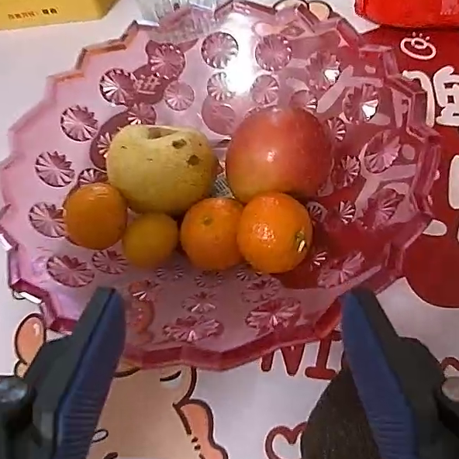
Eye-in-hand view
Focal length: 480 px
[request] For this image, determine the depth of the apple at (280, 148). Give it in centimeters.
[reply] 27.3
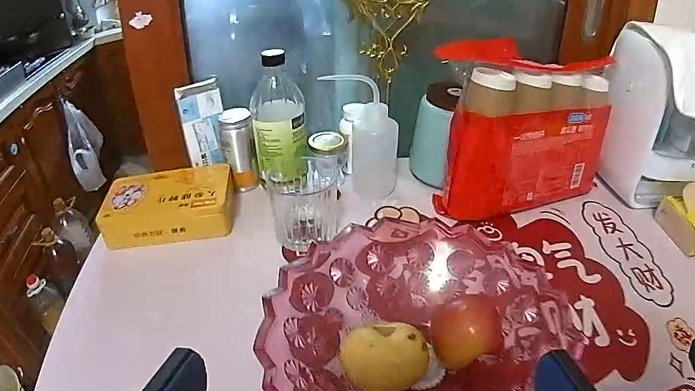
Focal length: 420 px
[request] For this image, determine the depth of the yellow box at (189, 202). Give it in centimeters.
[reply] 48.3
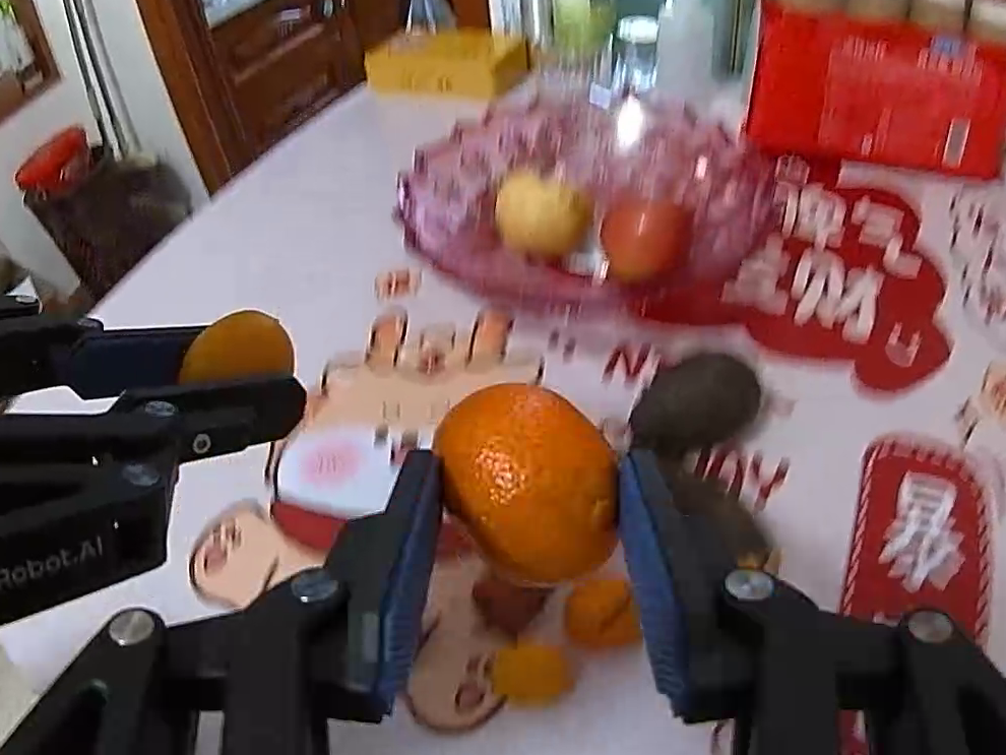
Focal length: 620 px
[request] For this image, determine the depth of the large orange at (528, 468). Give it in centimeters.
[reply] 10.9
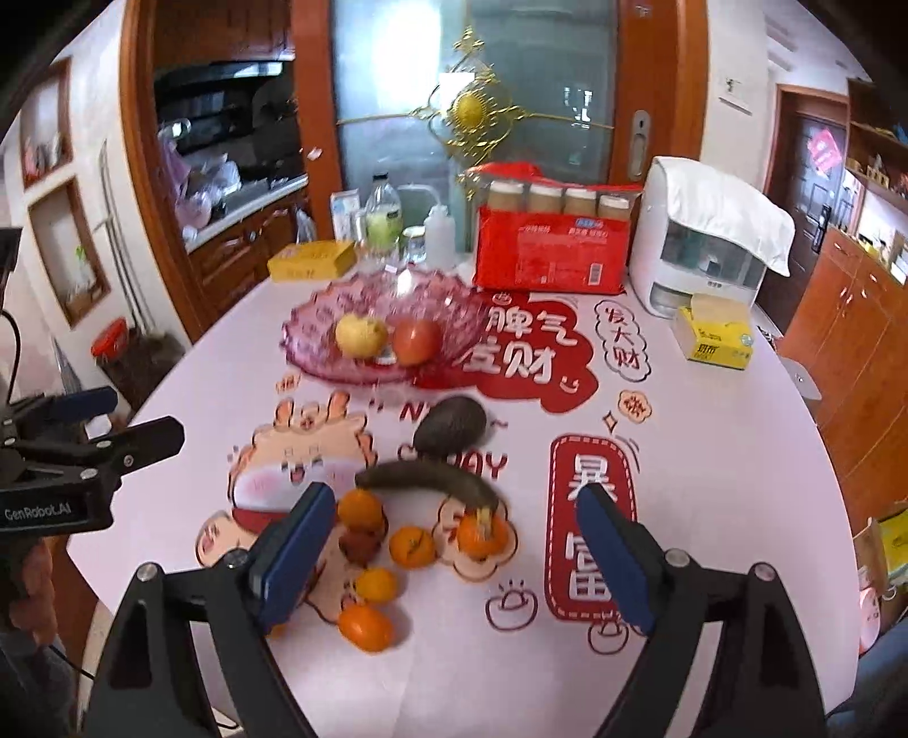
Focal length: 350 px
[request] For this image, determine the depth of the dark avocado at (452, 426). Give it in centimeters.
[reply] 33.8
